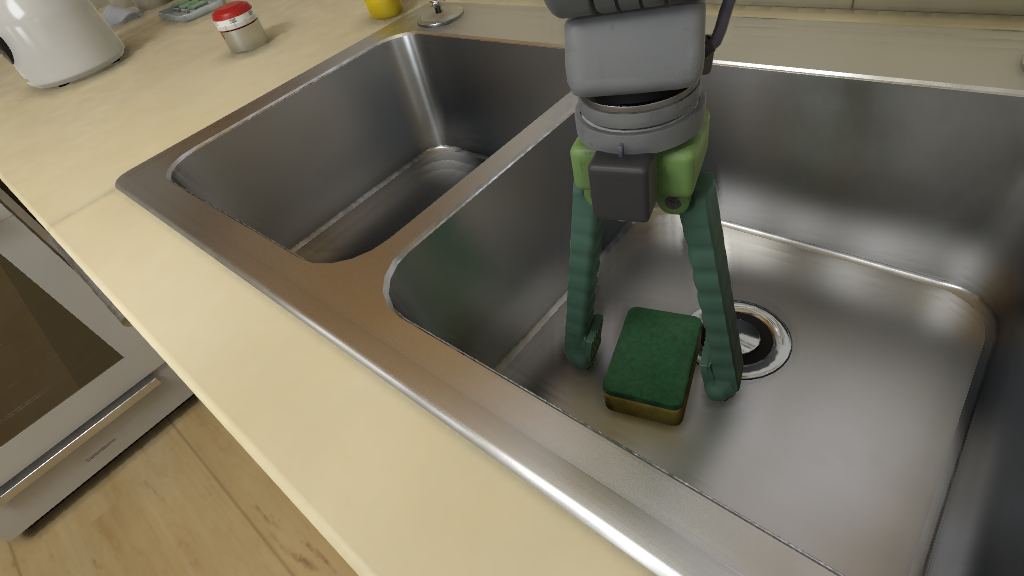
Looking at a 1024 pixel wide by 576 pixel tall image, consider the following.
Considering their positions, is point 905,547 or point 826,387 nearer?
point 905,547

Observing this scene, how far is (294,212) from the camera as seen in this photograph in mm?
704

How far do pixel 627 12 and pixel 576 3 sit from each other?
0.026 metres

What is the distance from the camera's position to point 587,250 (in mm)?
366

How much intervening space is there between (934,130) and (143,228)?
67.8 centimetres

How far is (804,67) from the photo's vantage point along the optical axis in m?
0.442

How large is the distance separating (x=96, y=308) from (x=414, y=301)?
1301 millimetres

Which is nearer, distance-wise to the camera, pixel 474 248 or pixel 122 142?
pixel 474 248

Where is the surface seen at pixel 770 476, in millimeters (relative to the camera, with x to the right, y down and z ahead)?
(189, 138, 384)

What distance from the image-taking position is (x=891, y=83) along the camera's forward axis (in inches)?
15.95

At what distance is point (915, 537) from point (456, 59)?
26.75 inches

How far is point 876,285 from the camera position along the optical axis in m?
0.482

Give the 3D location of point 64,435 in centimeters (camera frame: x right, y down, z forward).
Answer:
(-113.3, 37.3, 133.0)

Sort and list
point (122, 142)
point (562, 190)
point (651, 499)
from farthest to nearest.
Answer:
point (122, 142) > point (562, 190) > point (651, 499)

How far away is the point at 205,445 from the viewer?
4.861 feet

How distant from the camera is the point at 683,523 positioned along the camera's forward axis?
213 millimetres

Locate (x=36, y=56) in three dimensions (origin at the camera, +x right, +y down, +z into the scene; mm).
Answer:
(-790, -384, 873)

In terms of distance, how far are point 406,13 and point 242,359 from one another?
0.651 m

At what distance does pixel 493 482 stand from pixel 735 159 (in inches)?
16.81

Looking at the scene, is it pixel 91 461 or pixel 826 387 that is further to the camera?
pixel 91 461

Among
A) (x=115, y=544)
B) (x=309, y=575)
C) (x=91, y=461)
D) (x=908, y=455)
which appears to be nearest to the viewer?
(x=908, y=455)

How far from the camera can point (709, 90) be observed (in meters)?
0.502

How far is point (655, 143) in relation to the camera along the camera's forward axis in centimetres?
26.7
